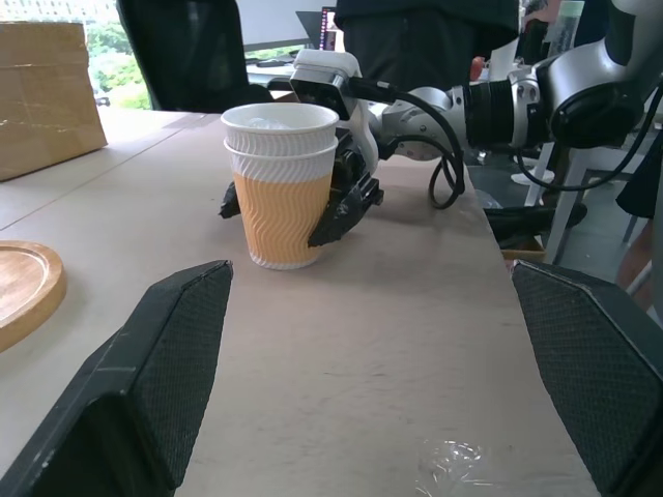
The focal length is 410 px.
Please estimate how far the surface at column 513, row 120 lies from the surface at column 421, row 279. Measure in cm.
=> Approx. 17.3 cm
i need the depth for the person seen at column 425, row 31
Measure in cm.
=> Approx. 88.6 cm
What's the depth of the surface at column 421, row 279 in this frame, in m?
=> Approx. 0.270 m
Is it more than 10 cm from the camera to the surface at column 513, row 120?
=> Yes
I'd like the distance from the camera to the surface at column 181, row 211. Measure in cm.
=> Approx. 35.2 cm
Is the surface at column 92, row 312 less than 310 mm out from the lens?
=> Yes
